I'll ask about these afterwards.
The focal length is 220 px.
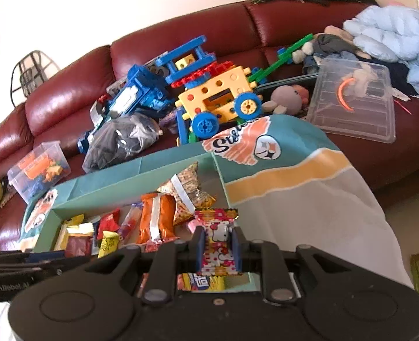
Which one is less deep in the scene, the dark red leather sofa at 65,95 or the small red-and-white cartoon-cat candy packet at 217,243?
The small red-and-white cartoon-cat candy packet.
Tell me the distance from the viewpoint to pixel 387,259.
0.184 meters.
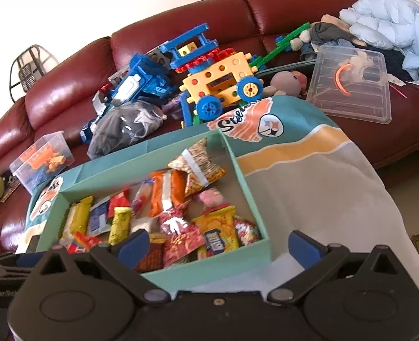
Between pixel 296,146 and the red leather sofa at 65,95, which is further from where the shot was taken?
The red leather sofa at 65,95.
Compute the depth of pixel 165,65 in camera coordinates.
0.840 meters.
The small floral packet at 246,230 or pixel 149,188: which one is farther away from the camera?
Pixel 149,188.
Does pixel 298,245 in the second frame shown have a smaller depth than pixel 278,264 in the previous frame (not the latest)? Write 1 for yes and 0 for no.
0
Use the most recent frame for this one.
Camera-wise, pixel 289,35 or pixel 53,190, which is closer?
Pixel 53,190.
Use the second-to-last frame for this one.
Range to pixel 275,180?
0.346 meters.
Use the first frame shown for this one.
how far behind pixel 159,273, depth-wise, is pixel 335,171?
0.247 meters.
